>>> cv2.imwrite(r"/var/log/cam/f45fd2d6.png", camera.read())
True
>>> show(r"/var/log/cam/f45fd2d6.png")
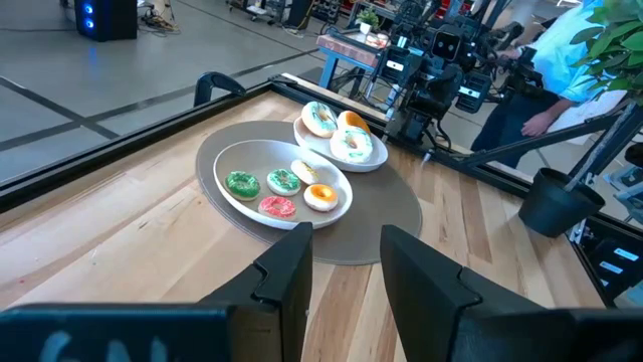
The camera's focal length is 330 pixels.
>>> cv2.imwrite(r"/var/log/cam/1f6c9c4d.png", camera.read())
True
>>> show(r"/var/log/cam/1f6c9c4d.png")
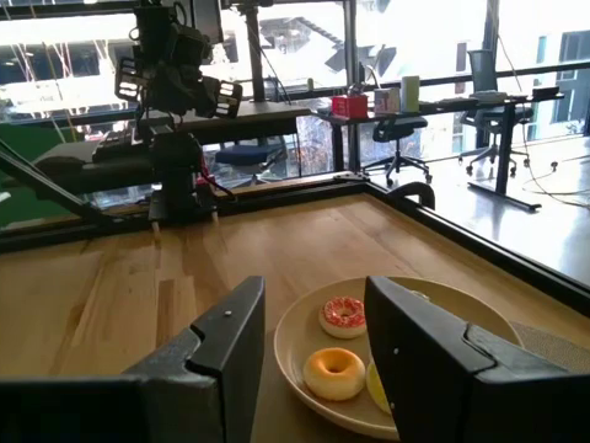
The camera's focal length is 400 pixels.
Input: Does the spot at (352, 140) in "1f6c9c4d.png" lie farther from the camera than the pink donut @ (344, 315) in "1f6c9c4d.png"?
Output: yes
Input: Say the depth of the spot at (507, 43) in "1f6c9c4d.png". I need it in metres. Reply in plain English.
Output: Close to 3.973 m.
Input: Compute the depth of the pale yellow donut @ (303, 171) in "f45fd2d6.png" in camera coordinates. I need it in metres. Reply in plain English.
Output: Somewhere near 0.490 m.
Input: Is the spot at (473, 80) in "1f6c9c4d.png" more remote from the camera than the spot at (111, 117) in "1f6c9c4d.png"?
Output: yes
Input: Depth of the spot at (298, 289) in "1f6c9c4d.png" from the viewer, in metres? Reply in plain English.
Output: The spot at (298, 289) in "1f6c9c4d.png" sits about 0.479 m away.
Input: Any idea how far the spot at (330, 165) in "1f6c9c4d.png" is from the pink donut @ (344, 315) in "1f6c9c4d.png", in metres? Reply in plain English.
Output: 3.111 m or so.
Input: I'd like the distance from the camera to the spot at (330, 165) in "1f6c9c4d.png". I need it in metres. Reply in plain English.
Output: 3.427 m.
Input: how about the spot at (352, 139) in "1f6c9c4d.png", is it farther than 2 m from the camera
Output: yes
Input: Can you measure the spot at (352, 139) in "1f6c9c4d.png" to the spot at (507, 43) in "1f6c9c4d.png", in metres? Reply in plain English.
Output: Just about 1.996 m.
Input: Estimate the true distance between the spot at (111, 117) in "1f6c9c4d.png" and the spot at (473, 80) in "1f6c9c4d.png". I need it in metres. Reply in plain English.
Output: Looks like 3.175 m.
